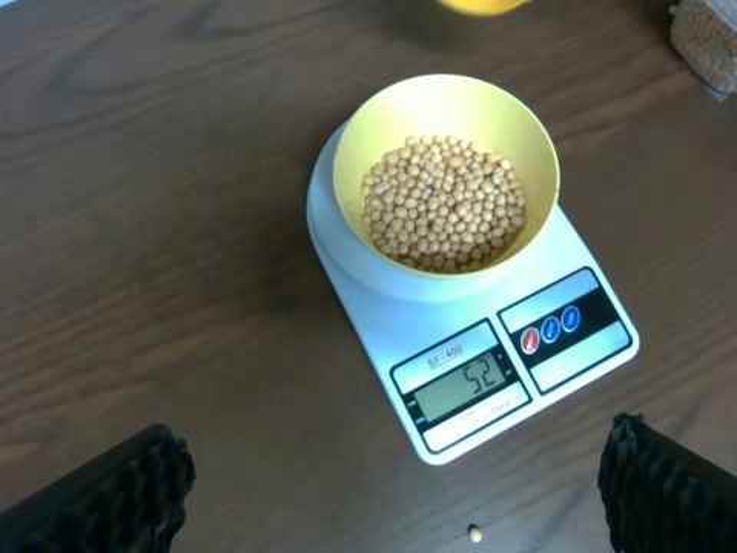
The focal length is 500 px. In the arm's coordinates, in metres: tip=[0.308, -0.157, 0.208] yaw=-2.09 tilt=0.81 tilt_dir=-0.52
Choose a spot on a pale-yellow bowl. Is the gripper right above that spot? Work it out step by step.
Pale-yellow bowl: at (435, 105)
Spot straight below the gripper: (393, 459)
Offset right in the image ≈ 0.022 m
Offset up in the image ≈ 0.195 m
Image right, in the arm's axes = (cos(yaw), sin(yaw)) = (cos(-2.09), sin(-2.09)) = (-0.496, -0.868)
Image up, in the arm's axes = (-sin(yaw), cos(yaw)) = (0.868, -0.496)
Move = offset right × image right + offset up × image up = 0.022 × (-0.496, -0.868) + 0.195 × (0.868, -0.496) = (0.158, -0.116) m
New position = tip + move = (0.308, -0.157) + (0.158, -0.116) = (0.466, -0.273) m
Length of the move = √(0.158² + (-0.116)²) = 0.196 m
Lined up (within 0.02 m)? 0.196 ≥ 0.02, so no
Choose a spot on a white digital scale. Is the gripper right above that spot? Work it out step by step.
White digital scale: at (487, 344)
Spot straight below the gripper: (393, 459)
Offset right in the image ≈ 0.055 m
Offset up in the image ≈ 0.064 m
Image right, in the arm's axes = (cos(yaw), sin(yaw)) = (cos(-2.09), sin(-2.09)) = (-0.496, -0.868)
Image up, in the arm's axes = (-sin(yaw), cos(yaw)) = (0.868, -0.496)
Move = offset right × image right + offset up × image up = 0.055 × (-0.496, -0.868) + 0.064 × (0.868, -0.496) = (0.028, -0.079) m
New position = tip + move = (0.308, -0.157) + (0.028, -0.079) = (0.336, -0.236) m
Length of the move = √(0.028² + (-0.079)²) = 0.084 m
Lined up (within 0.02 m)? 0.084 ≥ 0.02, so no
